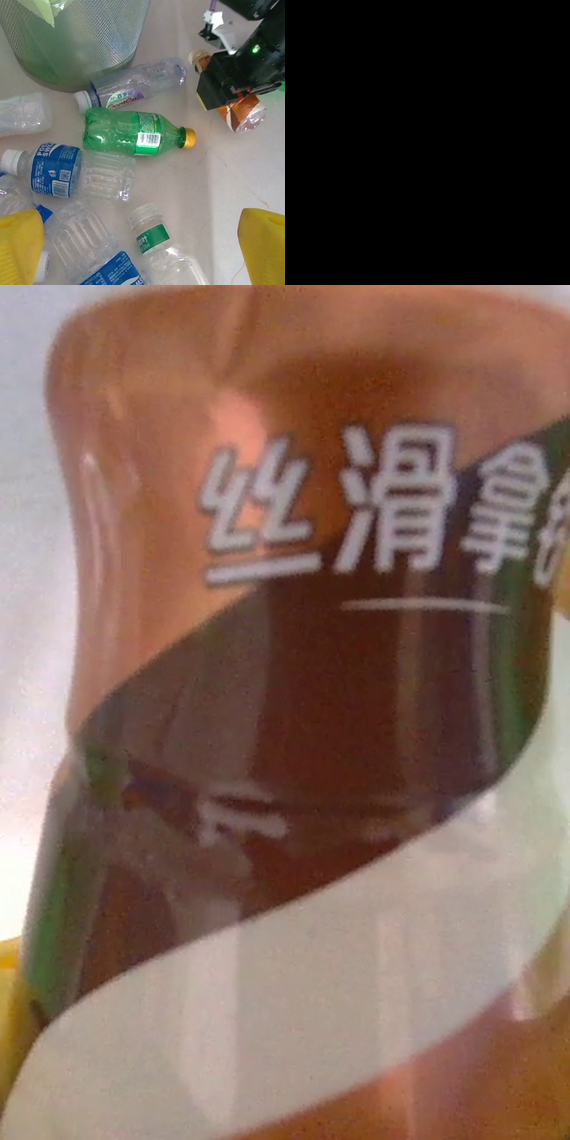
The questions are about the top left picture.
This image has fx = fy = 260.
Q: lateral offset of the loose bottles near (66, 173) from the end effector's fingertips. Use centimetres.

left by 8.1

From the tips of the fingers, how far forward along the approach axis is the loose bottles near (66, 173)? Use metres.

0.171

